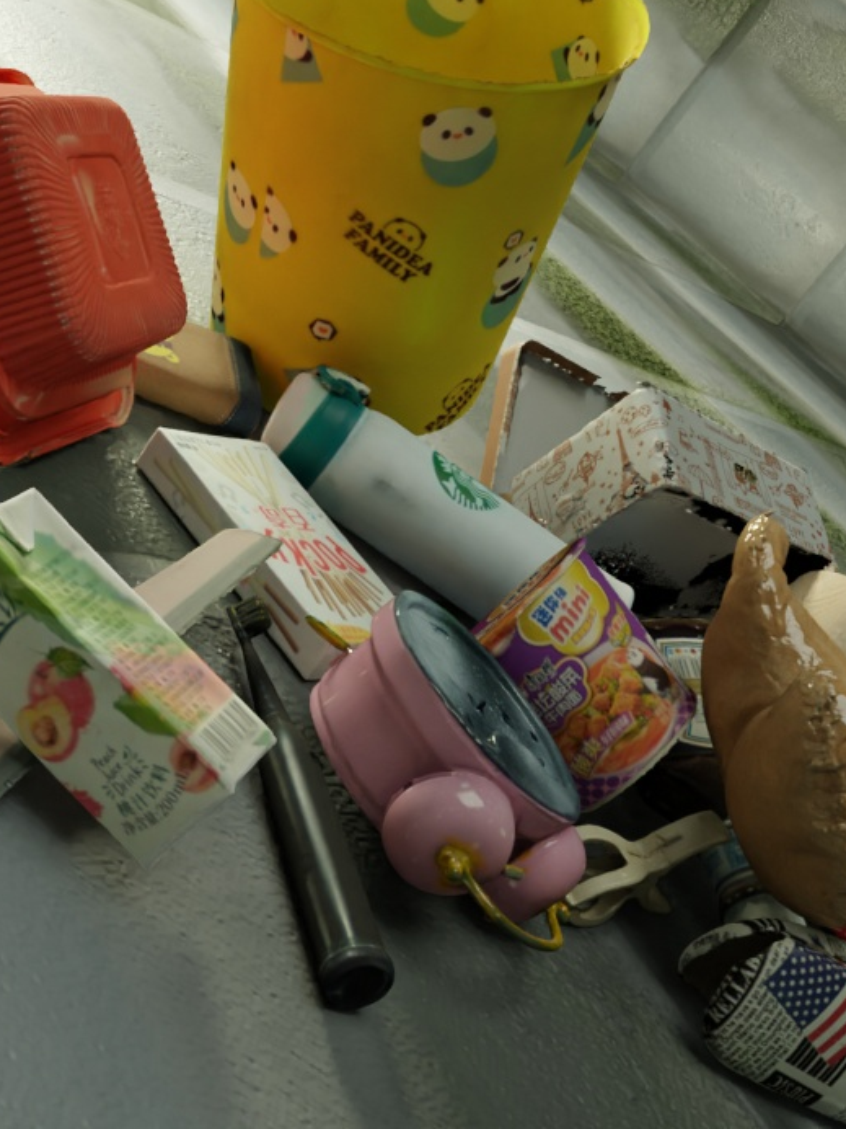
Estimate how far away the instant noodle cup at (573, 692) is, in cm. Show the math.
Edges: (515, 588), (647, 772)
Real size across the line of sight ≈ 11.0 cm
Apparent size = √((647 - 515)² + (772 - 588)²) = 226 px
Focal length ≈ 1500 px
Depth = focal length × real size / apparent size = 1500 × 11.0 / 226 = 73.0 cm
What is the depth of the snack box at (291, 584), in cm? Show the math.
Edges: (164, 427), (340, 654)
Real size across the line of sight ≈ 14.3 cm
Apparent size = √((340 - 164)² + (654 - 427)²) = 287 px
Depth = focal length × real size / apparent size = 1500 × 14.3 / 287 = 74.7 cm
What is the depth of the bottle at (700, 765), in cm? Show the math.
Edges: (653, 618), (719, 911)
Real size across the line of sight ≈ 15.5 cm
Apparent size = √((719 - 653)² + (911 - 618)²) = 300 px
Depth = focal length × real size / apparent size = 1500 × 15.5 / 300 = 77.5 cm
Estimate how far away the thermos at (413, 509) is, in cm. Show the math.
Edges: (279, 398), (519, 587)
Real size across the line of sight ≈ 17.1 cm
Apparent size = √((519 - 279)² + (587 - 398)²) = 305 px
Depth = focal length × real size / apparent size = 1500 × 17.1 / 305 = 84.1 cm
